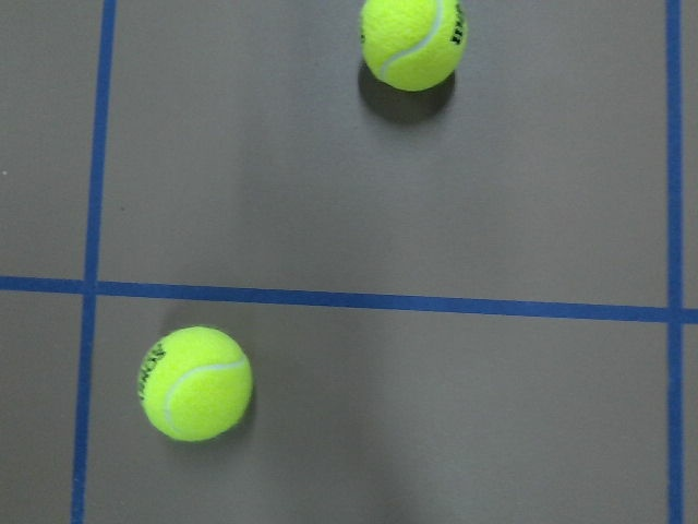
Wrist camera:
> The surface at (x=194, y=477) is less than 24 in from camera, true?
Yes.
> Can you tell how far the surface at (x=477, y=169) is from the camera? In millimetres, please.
About 349 mm.
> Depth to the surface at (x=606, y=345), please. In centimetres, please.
About 33.9 cm.
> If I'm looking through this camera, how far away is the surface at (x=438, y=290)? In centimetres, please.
About 34.7 cm.
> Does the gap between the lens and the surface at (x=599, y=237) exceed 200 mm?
Yes.
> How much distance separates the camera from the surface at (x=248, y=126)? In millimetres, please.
About 358 mm.
